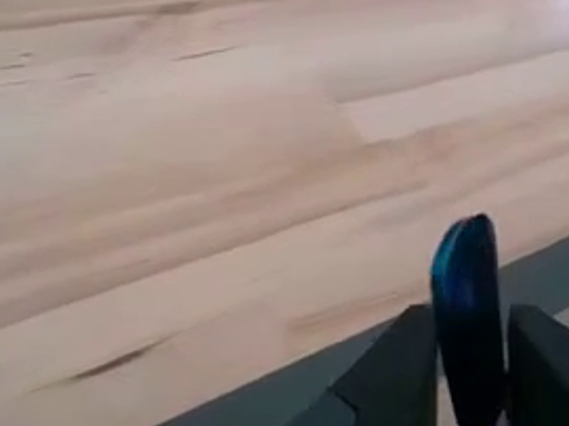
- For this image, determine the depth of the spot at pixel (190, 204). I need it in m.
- Estimated at 0.234 metres.
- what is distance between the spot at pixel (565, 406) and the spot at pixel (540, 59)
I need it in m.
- roughly 0.297 metres
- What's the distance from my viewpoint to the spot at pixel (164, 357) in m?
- 0.200 metres.
